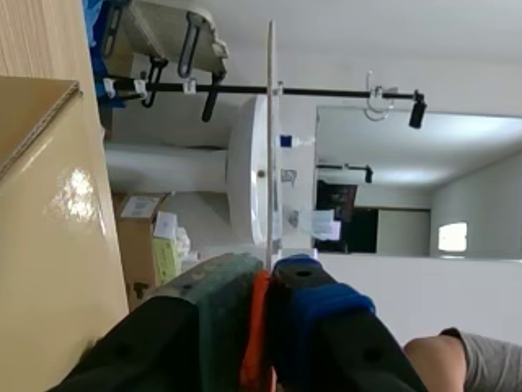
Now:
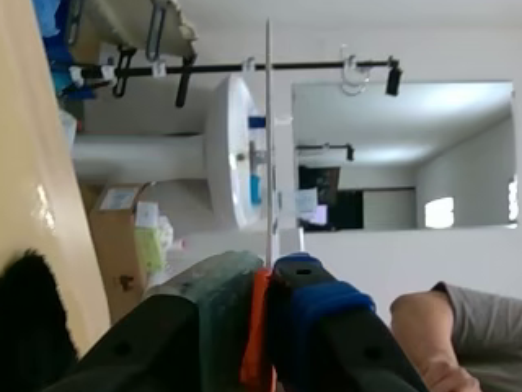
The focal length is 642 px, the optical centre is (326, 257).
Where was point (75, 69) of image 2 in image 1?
[109, 81]
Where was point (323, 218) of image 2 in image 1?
[337, 234]
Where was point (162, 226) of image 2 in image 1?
[179, 236]
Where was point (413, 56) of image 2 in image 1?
[438, 86]
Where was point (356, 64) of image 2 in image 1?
[382, 95]
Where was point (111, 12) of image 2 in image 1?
[147, 25]
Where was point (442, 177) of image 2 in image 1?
[458, 201]
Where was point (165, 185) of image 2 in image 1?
[186, 196]
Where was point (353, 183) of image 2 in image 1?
[369, 202]
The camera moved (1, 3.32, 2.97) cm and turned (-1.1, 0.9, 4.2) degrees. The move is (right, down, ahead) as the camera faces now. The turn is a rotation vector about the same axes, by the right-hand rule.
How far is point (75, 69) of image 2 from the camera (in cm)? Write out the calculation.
In image 1: (109, 81)
Lens distortion: small
With the camera's turn undone = (109, 81) rotated by (1.1, -0.9, -4.2) degrees = (84, 84)
Shift in y = 84 - 69 = 15 px
Pixels from centre = 84 - 257 = -173 px
Depth = (focal length × move down - pixels from centre × move ahead) / shift = (642 × 3.32 - (-173) × 2.97) / 15 = (2131.44 - (-513.81)) / 15 = 2645.25 / 15 = 176.3 cm
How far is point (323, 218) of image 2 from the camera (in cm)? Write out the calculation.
In image 1: (337, 234)
Lens distortion: small
With the camera's turn undone = (337, 234) rotated by (1.1, -0.9, -4.2) degrees = (325, 221)
Shift in y = 221 - 218 = 3 px, too small to triangulate
Depth by eye ≈ 261.8 cm
